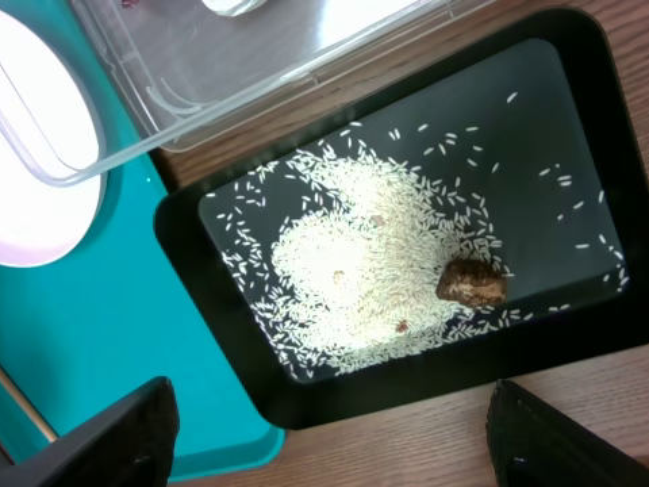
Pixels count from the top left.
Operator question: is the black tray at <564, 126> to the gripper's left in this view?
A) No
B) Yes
A)

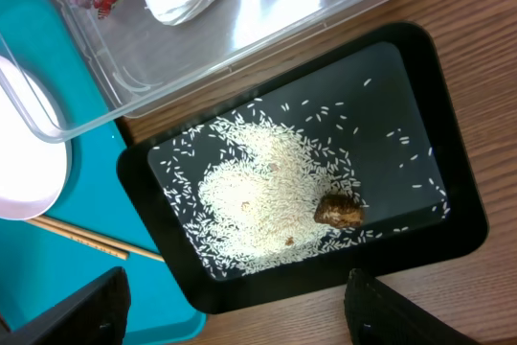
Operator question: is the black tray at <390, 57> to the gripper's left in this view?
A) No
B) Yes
A)

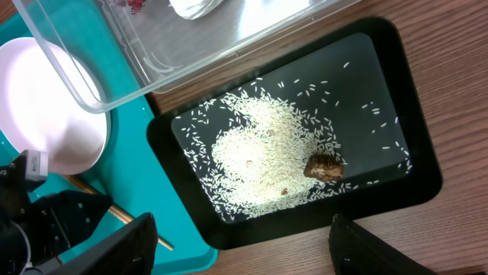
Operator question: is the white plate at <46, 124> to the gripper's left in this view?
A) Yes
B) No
A)

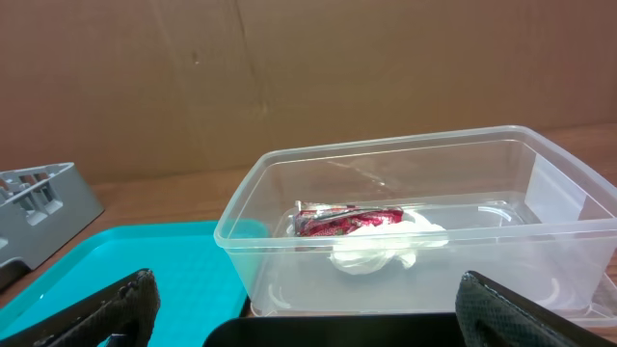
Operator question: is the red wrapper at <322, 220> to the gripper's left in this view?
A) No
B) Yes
A)

